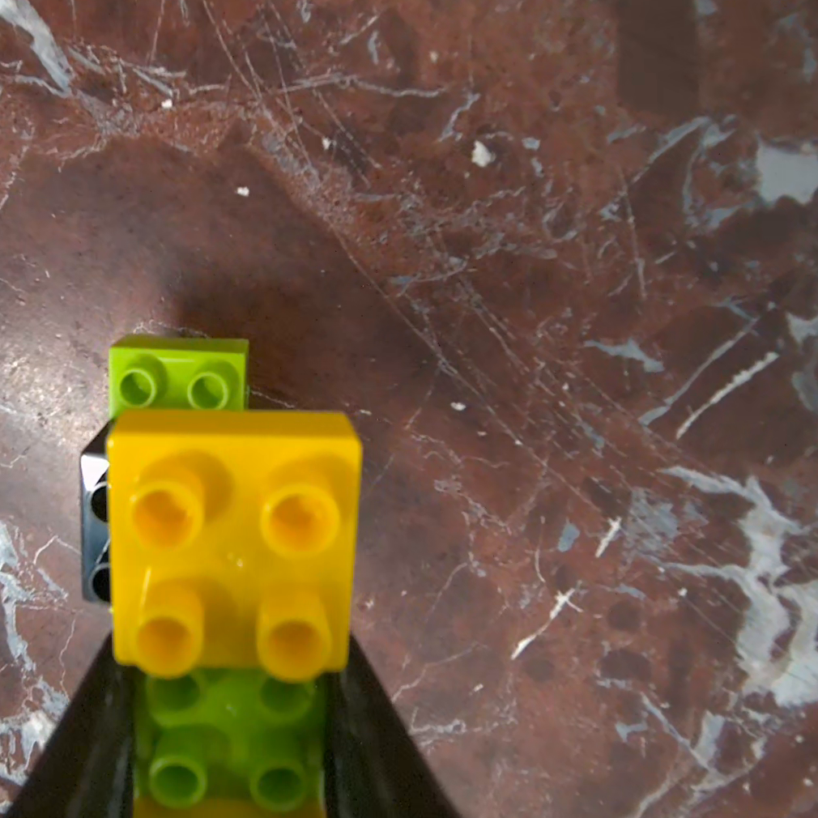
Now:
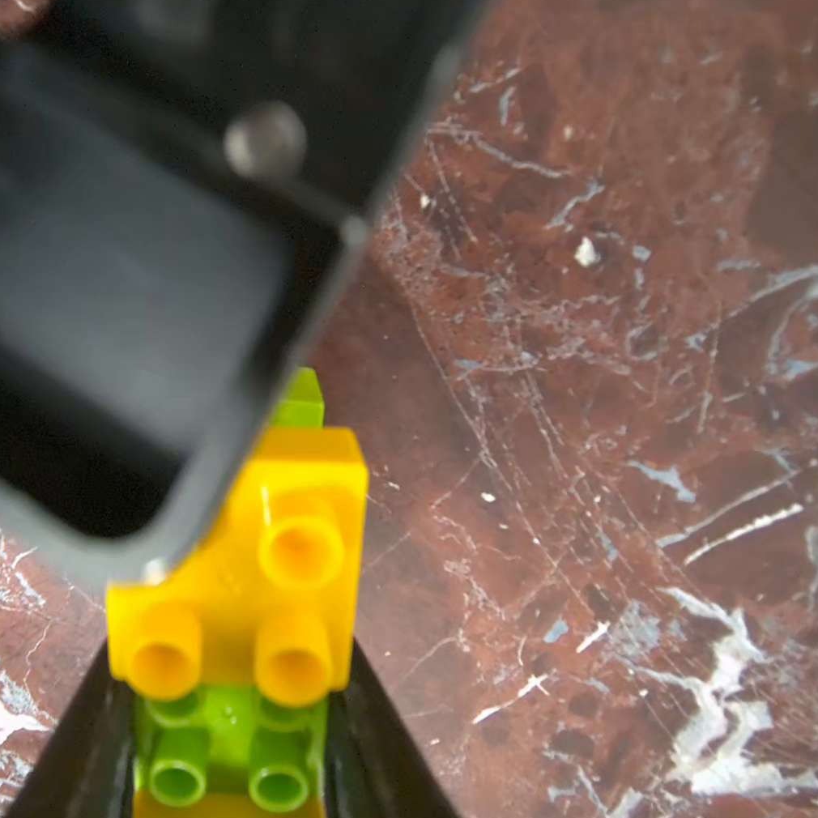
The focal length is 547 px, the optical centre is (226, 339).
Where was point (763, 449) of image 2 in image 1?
[714, 302]
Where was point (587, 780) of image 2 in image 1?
[655, 708]
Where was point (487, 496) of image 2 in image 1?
[457, 405]
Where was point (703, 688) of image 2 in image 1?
[746, 576]
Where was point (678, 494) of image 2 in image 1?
[644, 365]
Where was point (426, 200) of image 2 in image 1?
[327, 142]
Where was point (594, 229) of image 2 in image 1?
[482, 132]
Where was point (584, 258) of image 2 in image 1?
[481, 160]
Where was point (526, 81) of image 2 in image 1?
[385, 24]
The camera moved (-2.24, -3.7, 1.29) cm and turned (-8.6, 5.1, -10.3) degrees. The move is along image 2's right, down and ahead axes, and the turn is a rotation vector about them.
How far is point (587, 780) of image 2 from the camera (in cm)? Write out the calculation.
In image 1: (655, 708)
Lens distortion: small, but non-square pixels can throw off triangulation
Estimated depth: about 18.2 cm
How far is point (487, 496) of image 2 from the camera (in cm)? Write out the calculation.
In image 1: (457, 405)
Lens distortion: small, but non-square pixels can throw off triangulation
Estimated depth: about 15.3 cm
